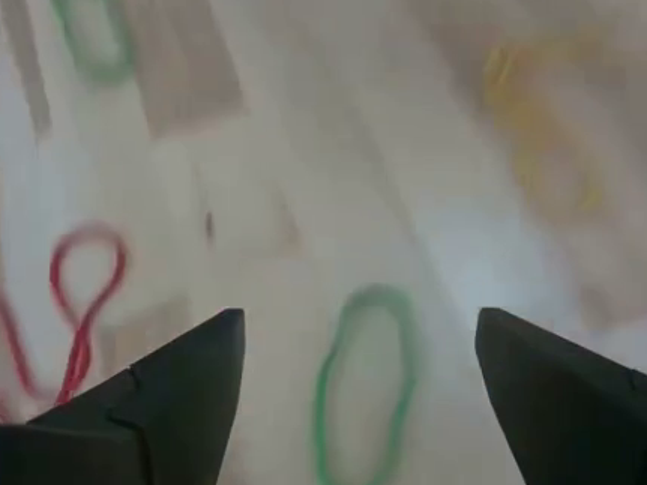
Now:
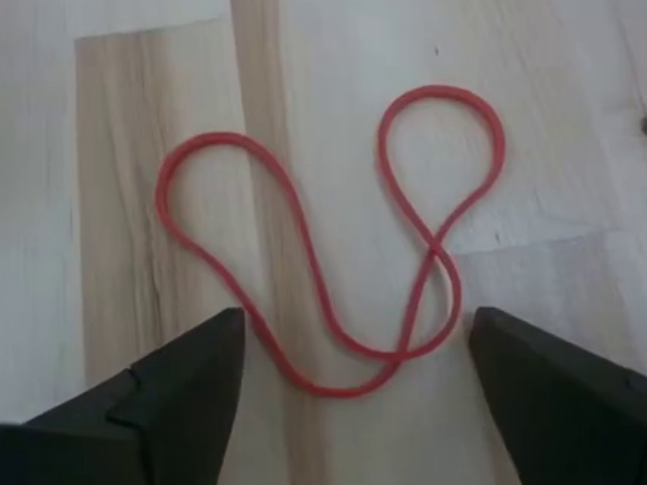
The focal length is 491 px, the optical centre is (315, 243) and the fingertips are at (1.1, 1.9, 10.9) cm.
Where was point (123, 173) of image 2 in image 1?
out of view
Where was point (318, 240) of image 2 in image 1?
[20, 338]
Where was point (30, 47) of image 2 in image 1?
out of view
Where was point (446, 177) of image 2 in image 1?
[91, 284]
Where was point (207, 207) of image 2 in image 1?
out of view
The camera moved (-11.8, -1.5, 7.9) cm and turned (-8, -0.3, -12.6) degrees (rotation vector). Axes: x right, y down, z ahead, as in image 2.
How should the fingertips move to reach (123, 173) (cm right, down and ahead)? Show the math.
Match in image 1: out of view, so can't triangulate
Depth by eye ≈ 11.8 cm
Right of the camera = (x - centre x) · depth / focal length = (123 - 315) · 11.8 / 491 = -4.6 cm
Down from the camera = (y - centre y) · depth / focal length = (173 - 243) · 11.8 / 491 = -1.7 cm
From the fingertips = (right, down, depth) - fingertips = (-4.6, -1.7, 11.8) - (1.1, 1.9, 10.9) = (-5.7, -3.6, 0.9) cm
Between the fingers? no
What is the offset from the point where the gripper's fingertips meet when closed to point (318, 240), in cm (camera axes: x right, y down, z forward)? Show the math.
Match in image 1: (20, 338)
Lens distortion: small
Corrected for the turn = (20, 338) rotated by (8, 0.3, 12.6) degrees = (20, 203)
Shift in x = 20 - 318 = -298 px
Pixels from centre = 20 - 315 = -295 px
Depth = (focal length · move right - pixels from centre · move ahead) / shift = (491 · (-11.8) - (-295) · 7.9) / (-298) = (-5793.8 - (-2330.5)) / (-298) = -3463.3 / (-298) = 11.6 cm
Right of the camera = (x - centre x) · depth / focal length = (318 - 315) · 11.6 / 491 = 0.1 cm
Down from the camera = (y - centre y) · depth / focal length = (240 - 243) · 11.6 / 491 = -0.1 cm
From the fingertips = (right, down, depth) - fingertips = (0.1, -0.1, 11.6) - (1.1, 1.9, 10.9) = (-1.0, -2.0, 0.7) cm
Between the fingers? maybe
